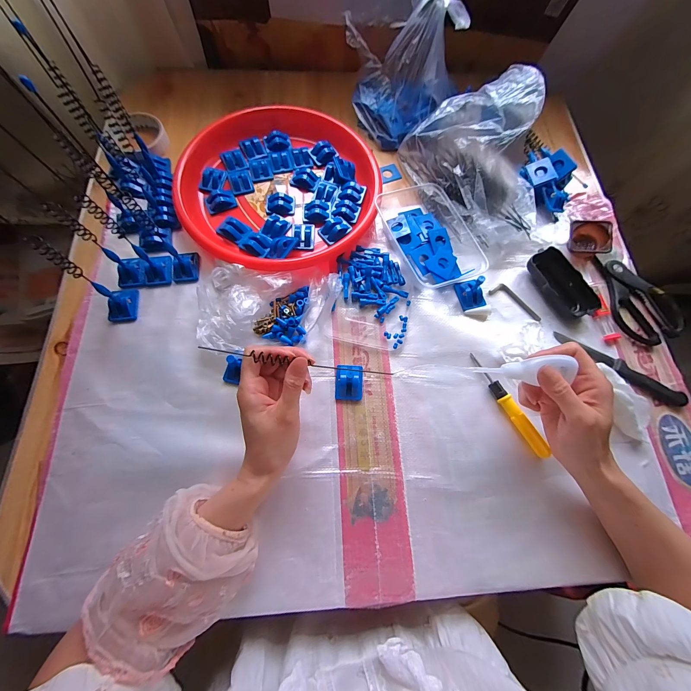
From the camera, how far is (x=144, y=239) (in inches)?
16.68

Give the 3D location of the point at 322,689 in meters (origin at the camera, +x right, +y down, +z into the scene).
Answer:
(-0.022, 0.322, 0.271)

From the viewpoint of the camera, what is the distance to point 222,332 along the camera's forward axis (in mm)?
362

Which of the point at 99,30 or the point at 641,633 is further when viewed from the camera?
the point at 99,30

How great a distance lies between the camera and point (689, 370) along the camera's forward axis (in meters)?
1.322

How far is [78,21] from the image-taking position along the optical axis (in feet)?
1.492

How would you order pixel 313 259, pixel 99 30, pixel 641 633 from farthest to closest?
pixel 99 30, pixel 313 259, pixel 641 633

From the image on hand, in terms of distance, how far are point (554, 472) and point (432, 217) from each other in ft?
1.267

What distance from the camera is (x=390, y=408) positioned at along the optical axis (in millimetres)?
368

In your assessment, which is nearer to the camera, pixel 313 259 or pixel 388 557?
pixel 388 557

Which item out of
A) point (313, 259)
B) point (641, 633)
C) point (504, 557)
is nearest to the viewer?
point (641, 633)

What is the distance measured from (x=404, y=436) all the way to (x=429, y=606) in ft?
0.671

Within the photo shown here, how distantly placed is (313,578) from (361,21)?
0.783 m

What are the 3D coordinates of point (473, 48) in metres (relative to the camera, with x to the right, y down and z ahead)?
(0.254, -0.591, 0.578)

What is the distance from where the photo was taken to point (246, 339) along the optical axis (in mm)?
371

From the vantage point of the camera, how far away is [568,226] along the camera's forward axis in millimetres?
461

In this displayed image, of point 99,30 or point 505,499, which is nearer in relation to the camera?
point 505,499

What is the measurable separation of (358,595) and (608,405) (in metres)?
0.315

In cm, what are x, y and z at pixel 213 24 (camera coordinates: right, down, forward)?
(-23.5, -57.3, 51.8)

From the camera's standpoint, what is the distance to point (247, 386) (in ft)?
0.896

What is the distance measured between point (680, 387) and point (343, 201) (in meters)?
0.540

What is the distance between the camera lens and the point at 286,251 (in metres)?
0.413

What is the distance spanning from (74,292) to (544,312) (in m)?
0.661
